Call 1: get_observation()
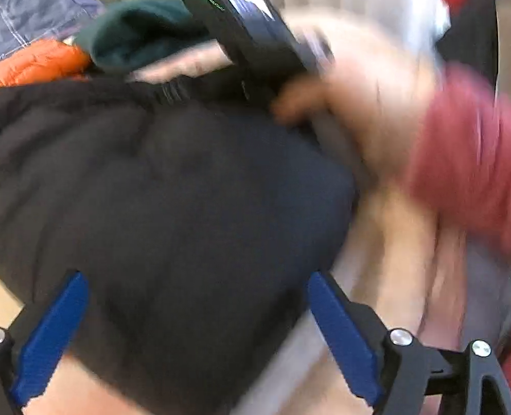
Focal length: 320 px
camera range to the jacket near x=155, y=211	15.1 cm.
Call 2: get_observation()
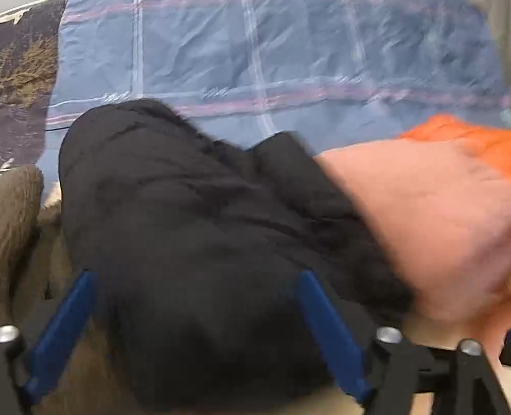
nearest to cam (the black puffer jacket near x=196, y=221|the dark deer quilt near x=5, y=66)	The black puffer jacket.
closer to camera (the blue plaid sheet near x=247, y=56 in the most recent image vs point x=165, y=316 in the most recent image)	Point x=165, y=316 in the most recent image.
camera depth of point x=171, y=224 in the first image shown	14.7 cm.
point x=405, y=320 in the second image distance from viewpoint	24.2 cm.
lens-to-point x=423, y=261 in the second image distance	21.4 cm.
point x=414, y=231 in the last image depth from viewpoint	23.1 cm.
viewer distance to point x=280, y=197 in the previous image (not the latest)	16.3 cm.
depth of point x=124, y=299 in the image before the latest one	12.6 cm.
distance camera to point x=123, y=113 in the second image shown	25.1 cm.
